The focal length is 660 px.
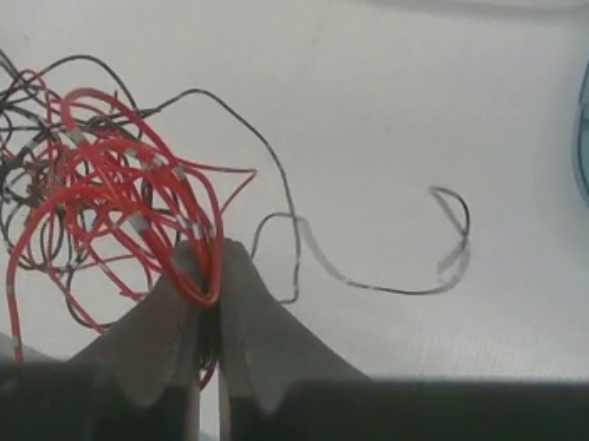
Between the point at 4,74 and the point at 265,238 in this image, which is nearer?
the point at 265,238

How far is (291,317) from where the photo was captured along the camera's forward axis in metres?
0.100

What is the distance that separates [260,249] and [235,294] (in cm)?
40.9

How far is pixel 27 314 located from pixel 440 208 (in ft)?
1.150

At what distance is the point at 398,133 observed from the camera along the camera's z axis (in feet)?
1.700

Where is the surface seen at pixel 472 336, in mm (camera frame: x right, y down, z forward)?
(119, 77, 465)

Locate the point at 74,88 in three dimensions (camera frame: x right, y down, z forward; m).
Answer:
(-0.209, -0.128, 0.602)

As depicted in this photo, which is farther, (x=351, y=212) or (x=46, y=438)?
(x=351, y=212)

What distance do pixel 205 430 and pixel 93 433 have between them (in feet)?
0.222

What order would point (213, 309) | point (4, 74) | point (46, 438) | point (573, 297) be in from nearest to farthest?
point (46, 438) → point (213, 309) → point (573, 297) → point (4, 74)

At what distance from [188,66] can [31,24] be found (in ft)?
0.640

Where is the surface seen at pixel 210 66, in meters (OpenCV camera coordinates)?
(-0.074, -0.139, 0.575)

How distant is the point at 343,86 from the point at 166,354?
47.8 centimetres

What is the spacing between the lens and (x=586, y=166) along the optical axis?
39.4 centimetres

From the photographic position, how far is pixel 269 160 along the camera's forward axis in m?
0.536

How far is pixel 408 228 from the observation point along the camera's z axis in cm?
49.6

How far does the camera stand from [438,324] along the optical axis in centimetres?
47.2

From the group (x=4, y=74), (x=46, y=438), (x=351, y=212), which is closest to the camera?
(x=46, y=438)

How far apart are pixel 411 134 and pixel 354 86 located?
64mm

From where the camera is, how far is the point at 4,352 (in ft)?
1.783

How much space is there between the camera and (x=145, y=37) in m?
0.601

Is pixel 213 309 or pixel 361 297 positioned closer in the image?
pixel 213 309

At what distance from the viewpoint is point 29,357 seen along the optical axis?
536 millimetres
